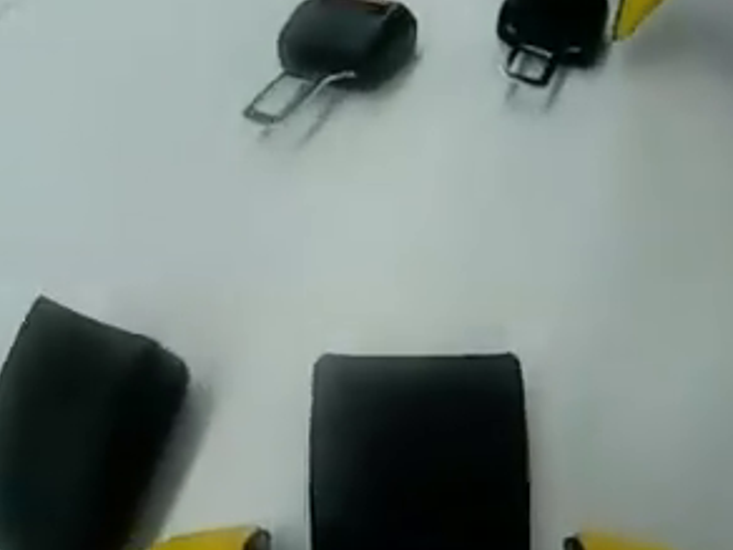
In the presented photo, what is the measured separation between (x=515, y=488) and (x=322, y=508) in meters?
0.039

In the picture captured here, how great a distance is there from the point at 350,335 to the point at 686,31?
264 mm

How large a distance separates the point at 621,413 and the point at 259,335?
0.111 m

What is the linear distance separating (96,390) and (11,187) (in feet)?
0.440

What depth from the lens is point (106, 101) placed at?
0.223 metres

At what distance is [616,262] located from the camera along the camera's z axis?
0.166 metres

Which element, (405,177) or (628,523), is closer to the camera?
(628,523)

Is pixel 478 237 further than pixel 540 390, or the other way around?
pixel 478 237

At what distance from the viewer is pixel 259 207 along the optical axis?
0.184 m

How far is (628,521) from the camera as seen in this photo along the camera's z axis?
12.3 cm

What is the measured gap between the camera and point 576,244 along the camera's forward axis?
17.1 centimetres

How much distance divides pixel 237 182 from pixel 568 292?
4.84 inches

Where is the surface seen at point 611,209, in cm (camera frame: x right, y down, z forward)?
(8.9, -2.4, 17.8)

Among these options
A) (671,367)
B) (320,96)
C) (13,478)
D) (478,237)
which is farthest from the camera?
(320,96)

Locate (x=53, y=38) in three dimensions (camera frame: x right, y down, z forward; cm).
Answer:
(-19.6, -14.5, 26.5)

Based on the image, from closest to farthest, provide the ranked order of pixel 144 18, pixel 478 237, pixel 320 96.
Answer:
pixel 478 237
pixel 320 96
pixel 144 18

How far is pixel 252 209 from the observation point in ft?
0.603

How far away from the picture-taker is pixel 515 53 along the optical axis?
8.82 inches

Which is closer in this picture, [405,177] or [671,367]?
[671,367]

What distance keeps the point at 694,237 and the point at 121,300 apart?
0.206m

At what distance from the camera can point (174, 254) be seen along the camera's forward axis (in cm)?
17.5

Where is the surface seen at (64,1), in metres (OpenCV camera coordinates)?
(-0.215, -0.190, 0.293)

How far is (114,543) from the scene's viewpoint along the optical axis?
0.120m
